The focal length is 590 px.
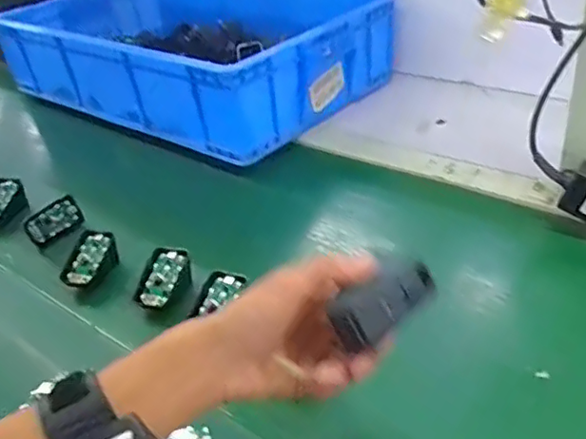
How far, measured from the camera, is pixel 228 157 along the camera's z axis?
823 millimetres

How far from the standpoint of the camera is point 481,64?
1005 millimetres

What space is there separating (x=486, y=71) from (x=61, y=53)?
71.5 centimetres

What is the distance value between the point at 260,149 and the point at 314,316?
0.449m

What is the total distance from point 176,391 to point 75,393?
55 mm

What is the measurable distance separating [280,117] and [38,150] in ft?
1.631

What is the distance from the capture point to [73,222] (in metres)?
0.749

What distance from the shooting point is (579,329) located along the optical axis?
24.62 inches

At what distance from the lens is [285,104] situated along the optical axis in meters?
0.816

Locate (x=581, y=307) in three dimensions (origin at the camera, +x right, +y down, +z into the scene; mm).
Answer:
(311, 95, 622)

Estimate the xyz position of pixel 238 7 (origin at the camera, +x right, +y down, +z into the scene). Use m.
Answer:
(-0.137, -0.532, 1.472)

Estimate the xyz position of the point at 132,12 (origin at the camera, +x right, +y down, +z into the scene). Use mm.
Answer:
(-348, -450, 1285)

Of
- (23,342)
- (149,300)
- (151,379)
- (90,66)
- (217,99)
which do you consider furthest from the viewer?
(23,342)

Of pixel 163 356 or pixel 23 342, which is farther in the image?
pixel 23 342

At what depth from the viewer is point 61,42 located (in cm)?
98.1

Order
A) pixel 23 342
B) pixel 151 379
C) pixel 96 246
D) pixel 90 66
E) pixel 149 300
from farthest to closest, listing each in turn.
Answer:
pixel 23 342 → pixel 90 66 → pixel 96 246 → pixel 149 300 → pixel 151 379

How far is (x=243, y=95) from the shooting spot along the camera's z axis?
0.777 m

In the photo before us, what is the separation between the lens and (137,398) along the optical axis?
0.333m

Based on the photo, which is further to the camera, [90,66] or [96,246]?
[90,66]

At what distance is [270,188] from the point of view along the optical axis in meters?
0.906

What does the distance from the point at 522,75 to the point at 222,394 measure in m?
0.817

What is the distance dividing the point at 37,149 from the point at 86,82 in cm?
17.5

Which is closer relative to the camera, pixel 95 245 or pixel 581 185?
pixel 581 185
